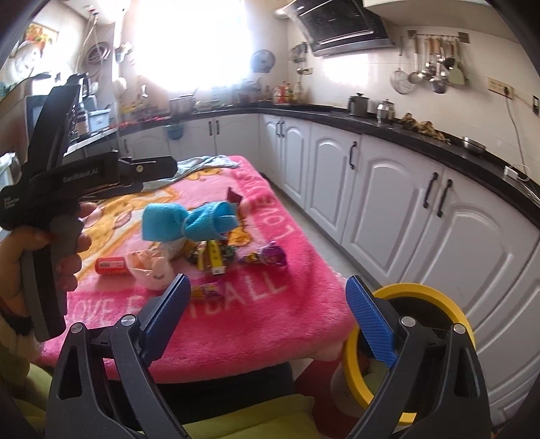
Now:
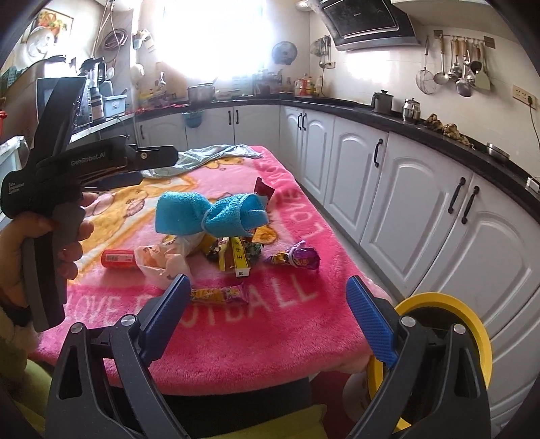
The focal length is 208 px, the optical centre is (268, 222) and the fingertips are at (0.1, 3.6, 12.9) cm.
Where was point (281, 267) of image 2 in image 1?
[254, 265]
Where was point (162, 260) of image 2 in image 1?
[149, 263]
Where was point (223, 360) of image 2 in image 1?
[204, 347]
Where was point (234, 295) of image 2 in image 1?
[211, 290]
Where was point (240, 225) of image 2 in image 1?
[214, 229]
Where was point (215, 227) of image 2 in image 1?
[193, 232]
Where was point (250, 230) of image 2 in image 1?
[224, 233]
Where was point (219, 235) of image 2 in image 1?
[197, 239]
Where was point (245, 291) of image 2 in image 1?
[222, 287]
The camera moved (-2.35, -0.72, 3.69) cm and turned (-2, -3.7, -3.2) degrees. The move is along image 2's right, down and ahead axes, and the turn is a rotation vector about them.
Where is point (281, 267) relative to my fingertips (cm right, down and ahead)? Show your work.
In image 1: (254, 265)
Lens distortion: small
Corrected for the turn = (254, 265) rotated by (2, 3.7, 3.2) degrees = (265, 257)
Disparity in x = 265 - 281 = -16 px
Pixels from centre = 265 - 268 = -3 px
Depth = (focal length × move right - pixels from centre × move ahead) / disparity = (208 × (-2.35) - (-3) × 3.69) / (-16) = (-488.8 - (-11.07)) / (-16) = -477.73 / (-16) = 29.9 cm
Right of the camera ≈ 2.0 cm
Down from the camera ≈ 6.6 cm
From the fingertips = (right, down, depth) - fingertips = (2.0, 6.6, 29.9) - (0.1, 3.6, 12.9) = (1.9, 3.0, 17.0) cm
If I closed now, would that point be between the fingertips? no
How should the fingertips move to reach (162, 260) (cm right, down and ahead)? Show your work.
In image 1: (149, 263)
Lens distortion: too large to triangulate
Depth ≈ 22.0 cm
Right of the camera ≈ -12.5 cm
Down from the camera ≈ 4.5 cm
From the fingertips = (right, down, depth) - fingertips = (-12.5, 4.5, 22.0) - (0.1, 3.6, 12.9) = (-12.6, 0.9, 9.1) cm
If I closed now, would that point be between the fingertips? no
